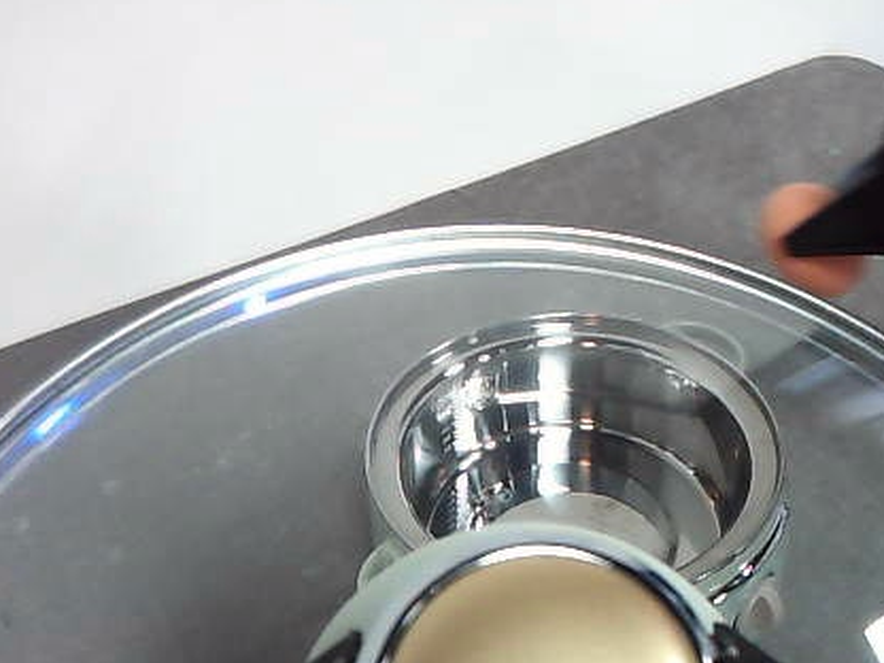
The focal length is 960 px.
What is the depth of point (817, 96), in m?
1.085
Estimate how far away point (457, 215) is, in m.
0.936
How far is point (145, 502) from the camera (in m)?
0.688
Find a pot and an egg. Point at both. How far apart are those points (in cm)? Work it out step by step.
Pot: pixel (576, 453), depth ≈ 60.6 cm
Egg: pixel (793, 211), depth ≈ 47.0 cm
Difference in the image plane ≈ 15.3 cm
Depth difference = 60.6 - 47.0 = 13.6 cm
Total distance = √(difference in the image plane² + depth difference²) = √(15.3² + 13.6²) = 20.5 cm
